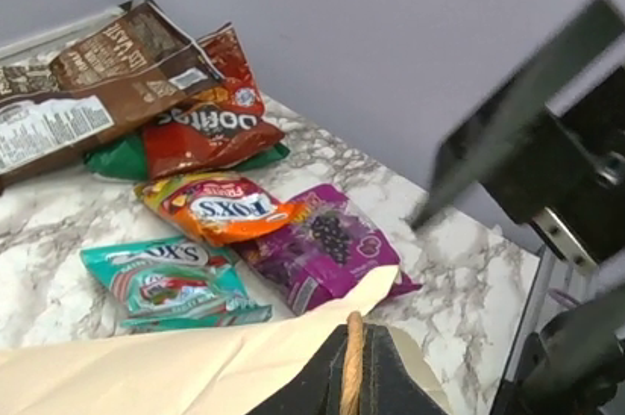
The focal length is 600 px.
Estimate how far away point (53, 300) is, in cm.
53.9
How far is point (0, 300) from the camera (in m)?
0.520
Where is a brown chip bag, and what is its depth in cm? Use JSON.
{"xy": [32, 118], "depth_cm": 59.8}
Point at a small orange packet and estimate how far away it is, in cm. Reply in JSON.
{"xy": [220, 209], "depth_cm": 59.5}
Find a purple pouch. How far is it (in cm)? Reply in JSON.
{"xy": [314, 259], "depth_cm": 61.0}
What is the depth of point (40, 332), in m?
0.515
